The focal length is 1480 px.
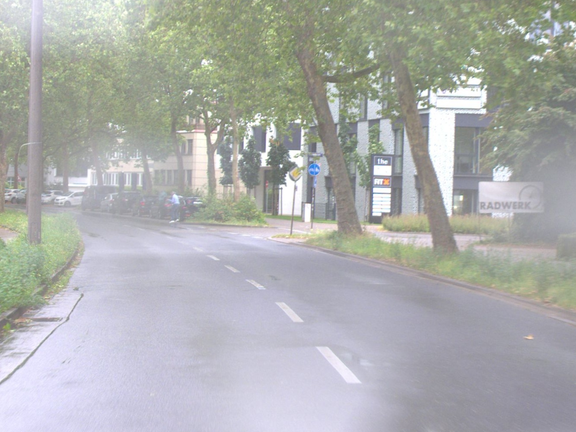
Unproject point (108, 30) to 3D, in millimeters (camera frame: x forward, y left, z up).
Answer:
(74216, 9014, 9251)

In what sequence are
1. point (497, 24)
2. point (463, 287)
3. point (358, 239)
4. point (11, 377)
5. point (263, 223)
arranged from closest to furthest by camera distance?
point (11, 377) → point (463, 287) → point (497, 24) → point (358, 239) → point (263, 223)

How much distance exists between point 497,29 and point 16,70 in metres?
44.0

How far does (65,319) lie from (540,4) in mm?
15383

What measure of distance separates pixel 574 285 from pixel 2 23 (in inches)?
2071

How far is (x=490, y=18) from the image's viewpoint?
29.8 meters

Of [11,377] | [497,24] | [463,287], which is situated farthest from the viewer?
[497,24]

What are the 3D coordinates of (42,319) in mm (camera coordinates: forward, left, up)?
(19093, 3160, -1320)

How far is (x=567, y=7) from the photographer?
97.4 ft

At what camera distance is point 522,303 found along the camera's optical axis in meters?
22.3

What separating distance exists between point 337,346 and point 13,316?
4126mm

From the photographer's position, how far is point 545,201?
5728cm

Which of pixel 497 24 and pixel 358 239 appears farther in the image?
pixel 358 239

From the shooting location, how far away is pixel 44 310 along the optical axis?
2029 cm

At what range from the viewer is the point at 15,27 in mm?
71616

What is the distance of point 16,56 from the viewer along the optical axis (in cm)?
7122

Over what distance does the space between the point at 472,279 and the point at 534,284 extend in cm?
329

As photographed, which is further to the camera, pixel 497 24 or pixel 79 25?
pixel 79 25

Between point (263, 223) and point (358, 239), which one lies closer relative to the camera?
point (358, 239)

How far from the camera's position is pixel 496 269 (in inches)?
1030

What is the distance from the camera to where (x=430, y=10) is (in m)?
30.4

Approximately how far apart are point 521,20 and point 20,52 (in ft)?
135

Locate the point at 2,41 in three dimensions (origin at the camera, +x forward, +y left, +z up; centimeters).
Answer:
(7087, 1368, 829)
